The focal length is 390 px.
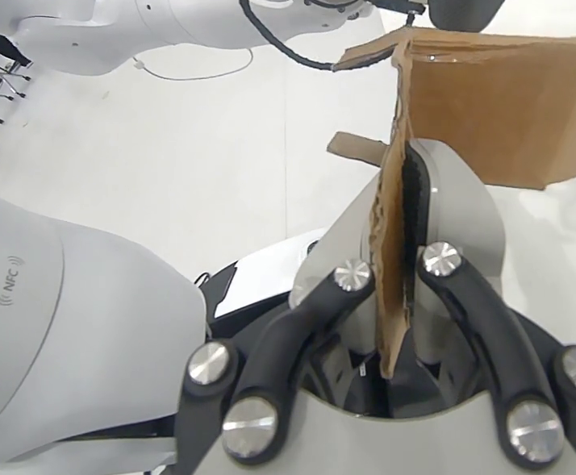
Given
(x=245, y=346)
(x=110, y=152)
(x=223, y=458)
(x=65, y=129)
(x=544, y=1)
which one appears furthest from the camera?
(x=65, y=129)

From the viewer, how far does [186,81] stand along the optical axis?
7.992 ft

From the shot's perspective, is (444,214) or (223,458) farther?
(444,214)

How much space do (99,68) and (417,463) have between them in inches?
19.76

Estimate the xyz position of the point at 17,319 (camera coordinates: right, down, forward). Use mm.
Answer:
(-191, 57, 335)

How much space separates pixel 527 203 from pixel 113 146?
9.061 ft

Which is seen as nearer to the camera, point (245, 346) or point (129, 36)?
point (245, 346)

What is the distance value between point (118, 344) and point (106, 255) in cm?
8.2

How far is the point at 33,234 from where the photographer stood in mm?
367

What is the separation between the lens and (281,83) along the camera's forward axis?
1.835 m

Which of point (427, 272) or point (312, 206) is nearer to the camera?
point (427, 272)

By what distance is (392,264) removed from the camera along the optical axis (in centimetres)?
10.2

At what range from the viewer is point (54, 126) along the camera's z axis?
3540mm

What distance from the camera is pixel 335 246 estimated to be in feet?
0.315

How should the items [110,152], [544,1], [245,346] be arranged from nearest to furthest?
[245,346]
[544,1]
[110,152]

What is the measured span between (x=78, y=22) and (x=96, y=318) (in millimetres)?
279

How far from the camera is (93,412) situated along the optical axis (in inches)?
15.04

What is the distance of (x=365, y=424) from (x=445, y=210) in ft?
0.168

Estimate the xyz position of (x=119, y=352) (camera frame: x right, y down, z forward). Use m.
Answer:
(-0.139, 0.097, 0.394)

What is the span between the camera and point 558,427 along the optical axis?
0.177ft

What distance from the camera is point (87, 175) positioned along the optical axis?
2763 mm

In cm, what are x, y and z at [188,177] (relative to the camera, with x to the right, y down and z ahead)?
(-46.2, -30.0, 204.2)

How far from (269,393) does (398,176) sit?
0.063 m
